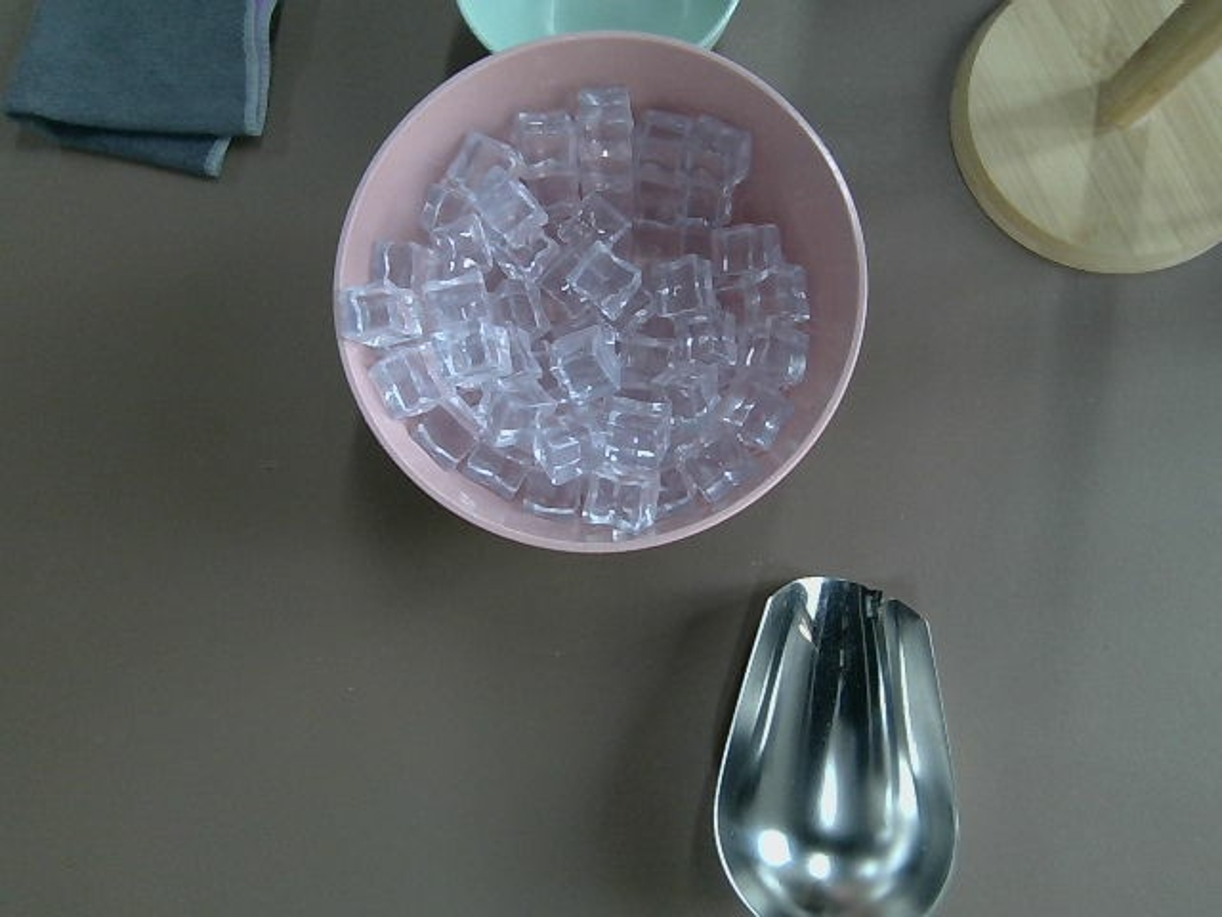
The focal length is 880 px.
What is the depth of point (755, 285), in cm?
37.5
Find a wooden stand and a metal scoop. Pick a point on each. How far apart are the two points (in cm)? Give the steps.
Wooden stand: at (1083, 125), depth: about 40.9 cm
Metal scoop: at (833, 807), depth: about 36.9 cm
Difference across the image: about 32.6 cm
Depth difference = 40.9 - 36.9 = 4.0 cm
Distance = sqrt(difference across the image^2 + depth difference^2) = sqrt(32.6^2 + 4.0^2) = 32.8 cm
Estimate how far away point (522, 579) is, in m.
0.415
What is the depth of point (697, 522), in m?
0.319
